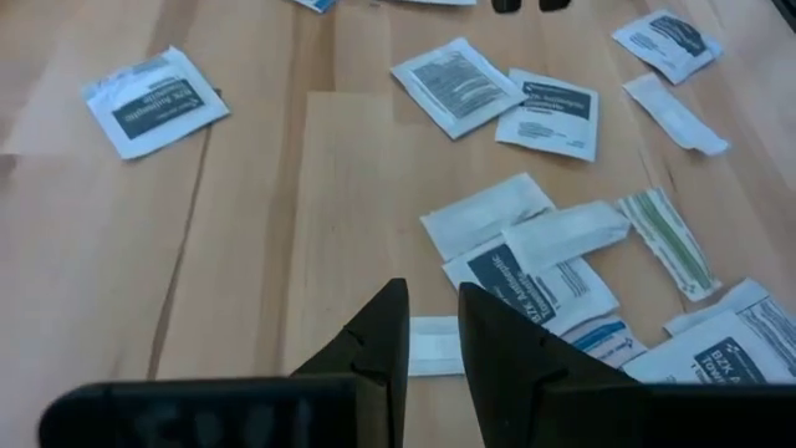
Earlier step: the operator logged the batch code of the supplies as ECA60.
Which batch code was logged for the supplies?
ECA60
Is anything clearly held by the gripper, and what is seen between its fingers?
Nothing is clearly held, but a white wrapped strip lies between the fingertips.
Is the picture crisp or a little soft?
A little soft
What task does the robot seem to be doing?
It seems to be picking up or sorting small first-aid packets on a wooden table.
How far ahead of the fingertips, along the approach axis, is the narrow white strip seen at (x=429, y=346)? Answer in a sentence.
The remaining forward travel before the fingers are even with the narrow white strip seen at (x=429, y=346) is 1.2 in.
